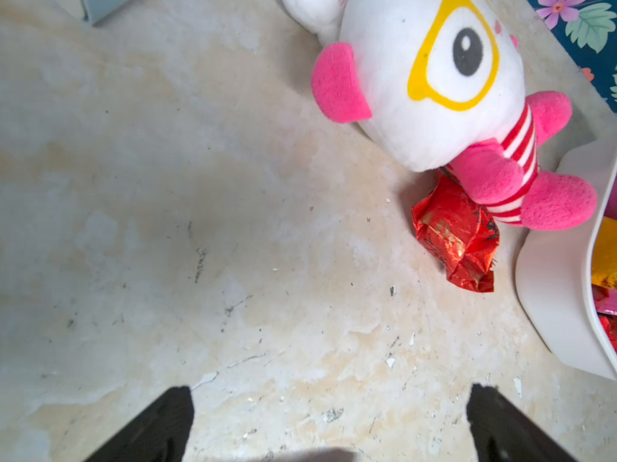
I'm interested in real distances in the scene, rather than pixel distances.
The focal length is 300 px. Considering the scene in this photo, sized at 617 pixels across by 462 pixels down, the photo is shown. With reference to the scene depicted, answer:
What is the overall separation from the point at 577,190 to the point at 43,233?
11.26 inches

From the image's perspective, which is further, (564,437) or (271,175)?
(564,437)

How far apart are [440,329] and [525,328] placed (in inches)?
4.87

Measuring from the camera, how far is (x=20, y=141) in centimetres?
13.7

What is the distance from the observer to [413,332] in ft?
0.705

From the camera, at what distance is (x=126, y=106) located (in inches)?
6.05

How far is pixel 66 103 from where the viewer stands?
14.4cm

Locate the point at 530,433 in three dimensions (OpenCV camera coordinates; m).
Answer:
(0.055, 0.047, 0.068)

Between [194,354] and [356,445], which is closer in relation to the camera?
[194,354]

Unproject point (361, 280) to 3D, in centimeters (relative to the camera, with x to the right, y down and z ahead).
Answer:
(3.7, 3.2, 20.0)

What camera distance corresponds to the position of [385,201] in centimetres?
21.4

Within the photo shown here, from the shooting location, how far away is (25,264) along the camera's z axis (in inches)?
5.26

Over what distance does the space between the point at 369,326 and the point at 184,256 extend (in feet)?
0.401

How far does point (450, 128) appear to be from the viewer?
0.150 meters

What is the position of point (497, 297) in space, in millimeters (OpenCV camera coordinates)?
(177, 58, 261)

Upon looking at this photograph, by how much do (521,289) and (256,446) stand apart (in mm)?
260

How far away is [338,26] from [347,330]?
180mm

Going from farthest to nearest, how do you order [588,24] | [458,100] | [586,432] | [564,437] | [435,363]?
[588,24], [586,432], [564,437], [435,363], [458,100]

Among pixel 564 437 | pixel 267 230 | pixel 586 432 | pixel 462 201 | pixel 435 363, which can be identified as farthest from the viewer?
pixel 586 432

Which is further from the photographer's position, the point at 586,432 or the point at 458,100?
the point at 586,432

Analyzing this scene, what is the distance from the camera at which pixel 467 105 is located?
14.7 centimetres

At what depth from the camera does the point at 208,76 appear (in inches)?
6.73

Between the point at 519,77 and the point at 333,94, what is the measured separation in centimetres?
11.0
